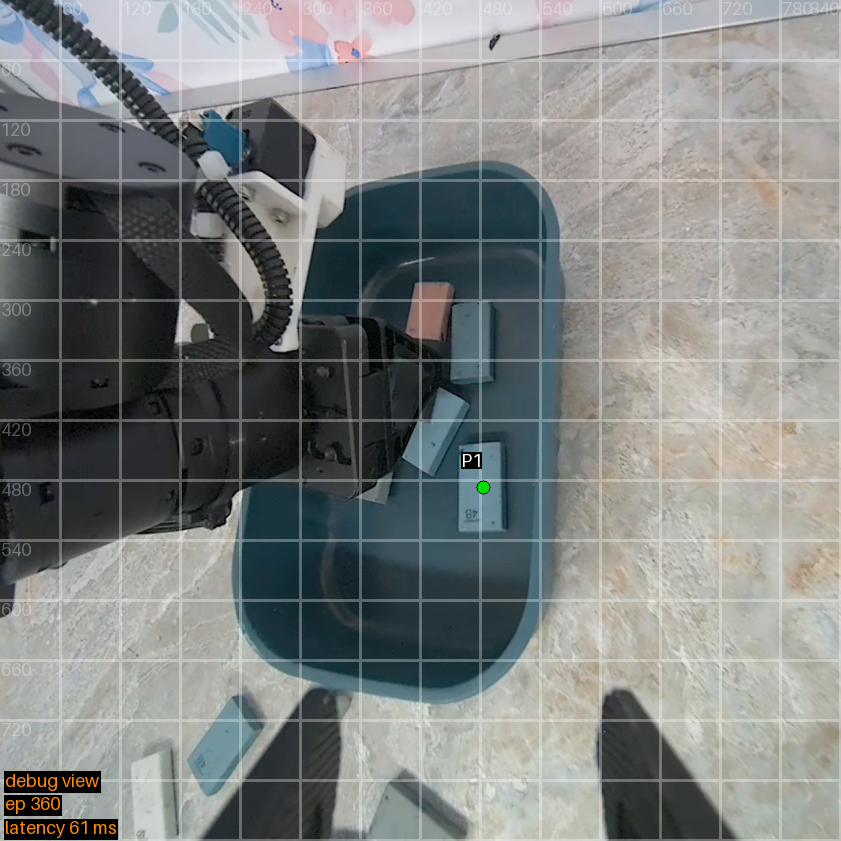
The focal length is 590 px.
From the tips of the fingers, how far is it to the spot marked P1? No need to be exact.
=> approx. 219 mm
